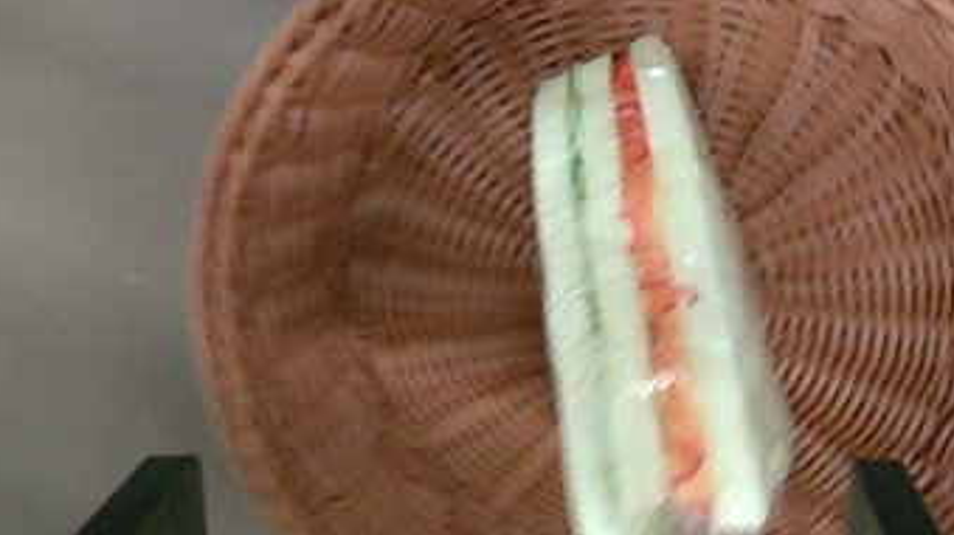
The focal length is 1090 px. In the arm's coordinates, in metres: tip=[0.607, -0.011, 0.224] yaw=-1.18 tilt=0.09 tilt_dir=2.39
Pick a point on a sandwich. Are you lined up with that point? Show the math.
Sandwich: at (651, 319)
Spot straight below the gripper: (612, 205)
Gap right in the picture ≈ 0.013 m
Gap up in the picture ≈ -0.025 m
Picture right, in the arm's axes = (cos(yaw), sin(yaw)) = (cos(-1.18), sin(-1.18)) = (0.381, -0.925)
Picture up, in the arm's axes = (-sin(yaw), cos(yaw)) = (0.925, 0.381)
Move = gap right × picture right + gap up × picture up = 0.013 × (0.381, -0.925) + (-0.025) × (0.925, 0.381) = (-0.018, -0.022) m
New position = tip + move = (0.607, -0.011) + (-0.018, -0.022) = (0.589, -0.033) m
Length of the move = √((-0.018)² + (-0.022)²) = 0.028 m
Lined up (within 0.02 m)? 0.028 ≥ 0.02, so no
